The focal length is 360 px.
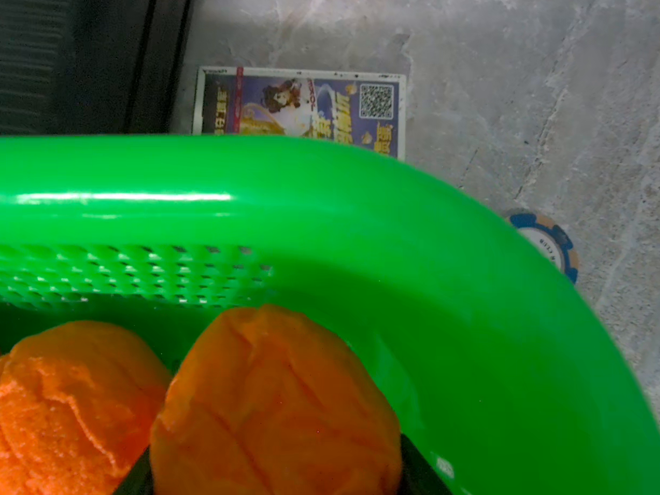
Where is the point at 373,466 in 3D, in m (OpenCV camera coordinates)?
(0.008, 0.042, 0.076)

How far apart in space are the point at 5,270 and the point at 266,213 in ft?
0.26

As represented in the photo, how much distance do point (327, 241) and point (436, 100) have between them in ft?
0.45

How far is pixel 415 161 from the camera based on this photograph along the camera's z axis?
0.17 m

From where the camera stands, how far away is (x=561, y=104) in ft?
0.62

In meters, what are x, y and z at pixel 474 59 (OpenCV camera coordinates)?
(0.067, -0.083, 0.187)

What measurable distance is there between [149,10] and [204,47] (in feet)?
0.15

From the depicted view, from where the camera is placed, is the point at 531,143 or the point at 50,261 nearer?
the point at 50,261

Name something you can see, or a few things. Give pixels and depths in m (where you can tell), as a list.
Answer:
- blue-edged chip [546, 242]
- printed card [301, 106]: 0.164 m

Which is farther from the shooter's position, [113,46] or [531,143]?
[531,143]

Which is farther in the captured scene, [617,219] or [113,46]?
[617,219]

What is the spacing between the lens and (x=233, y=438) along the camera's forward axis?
7.2 centimetres

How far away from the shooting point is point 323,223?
0.218 feet

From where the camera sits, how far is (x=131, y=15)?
0.365 feet

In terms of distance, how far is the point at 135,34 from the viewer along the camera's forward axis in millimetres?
114

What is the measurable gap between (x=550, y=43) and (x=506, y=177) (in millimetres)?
68

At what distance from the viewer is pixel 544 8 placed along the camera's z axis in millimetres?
196

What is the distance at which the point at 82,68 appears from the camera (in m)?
0.10
